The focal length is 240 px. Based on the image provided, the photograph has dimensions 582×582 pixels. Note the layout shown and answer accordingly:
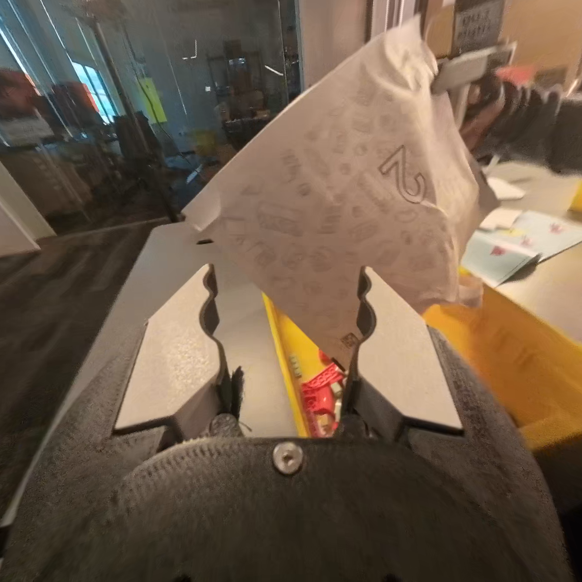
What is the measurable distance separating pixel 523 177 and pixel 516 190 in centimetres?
14.6

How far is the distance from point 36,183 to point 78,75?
237.2 cm

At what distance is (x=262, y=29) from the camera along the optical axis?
329.6 centimetres

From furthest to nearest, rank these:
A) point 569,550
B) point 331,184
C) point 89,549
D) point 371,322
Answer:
1. point 569,550
2. point 331,184
3. point 371,322
4. point 89,549

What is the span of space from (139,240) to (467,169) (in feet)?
8.98

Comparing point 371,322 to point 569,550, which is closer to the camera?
point 371,322

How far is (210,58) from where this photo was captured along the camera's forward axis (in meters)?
3.47

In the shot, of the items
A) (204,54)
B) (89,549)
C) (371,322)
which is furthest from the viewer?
(204,54)

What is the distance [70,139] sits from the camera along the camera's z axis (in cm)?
310.5

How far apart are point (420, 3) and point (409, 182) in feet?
11.33

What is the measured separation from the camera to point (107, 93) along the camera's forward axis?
377.2cm

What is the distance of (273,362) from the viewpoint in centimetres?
31.1

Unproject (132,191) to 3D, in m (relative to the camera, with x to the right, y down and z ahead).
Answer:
(-2.395, -1.498, 3.685)

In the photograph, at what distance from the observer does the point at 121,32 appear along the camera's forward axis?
3303mm

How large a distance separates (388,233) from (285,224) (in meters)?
0.07

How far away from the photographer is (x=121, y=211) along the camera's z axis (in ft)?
10.39

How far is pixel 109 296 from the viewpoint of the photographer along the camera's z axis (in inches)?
66.00

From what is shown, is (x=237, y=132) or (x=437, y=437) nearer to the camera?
(x=437, y=437)

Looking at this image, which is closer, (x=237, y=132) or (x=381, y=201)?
(x=381, y=201)

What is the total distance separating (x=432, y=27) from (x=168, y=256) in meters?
0.76

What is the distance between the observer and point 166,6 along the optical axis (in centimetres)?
318.7

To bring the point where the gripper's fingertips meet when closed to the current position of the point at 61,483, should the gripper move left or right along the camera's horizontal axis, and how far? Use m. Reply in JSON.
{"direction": "left", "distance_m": 0.047}

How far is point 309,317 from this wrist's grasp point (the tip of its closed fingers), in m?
0.04

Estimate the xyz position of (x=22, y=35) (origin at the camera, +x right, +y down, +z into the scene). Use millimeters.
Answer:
(-3833, -3651, 3490)

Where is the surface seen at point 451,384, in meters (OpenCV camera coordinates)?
(0.045, 0.027, 0.069)

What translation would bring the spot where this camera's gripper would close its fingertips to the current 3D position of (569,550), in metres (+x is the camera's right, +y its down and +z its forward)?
(0.199, 0.202, 0.023)

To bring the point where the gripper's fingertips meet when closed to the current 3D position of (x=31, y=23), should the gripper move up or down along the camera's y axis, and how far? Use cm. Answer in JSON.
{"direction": "up", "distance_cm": 379.8}
